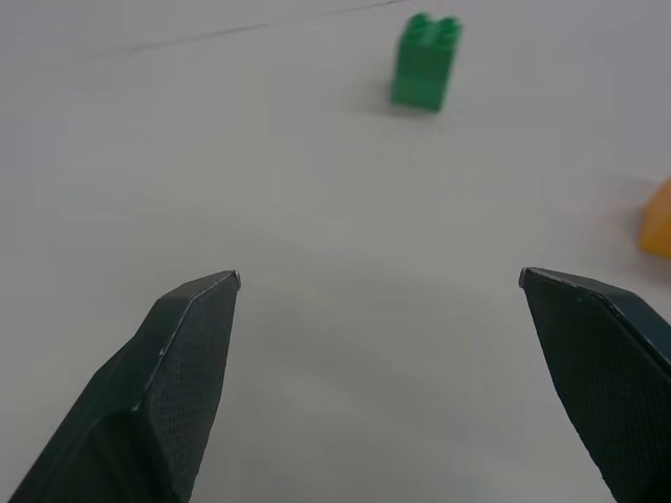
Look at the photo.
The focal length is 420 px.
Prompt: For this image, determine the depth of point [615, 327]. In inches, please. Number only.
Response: 2.7

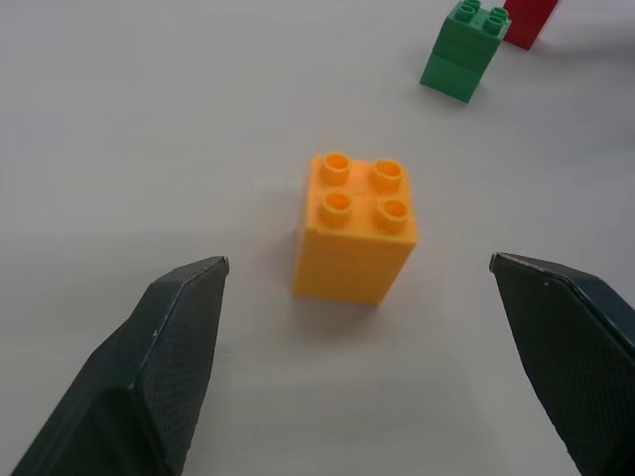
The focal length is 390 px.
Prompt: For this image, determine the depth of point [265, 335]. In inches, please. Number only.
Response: 4.7

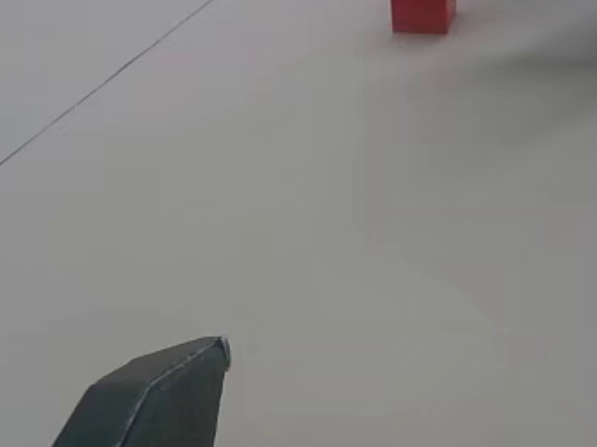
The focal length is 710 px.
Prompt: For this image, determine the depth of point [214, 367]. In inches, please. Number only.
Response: 3.7

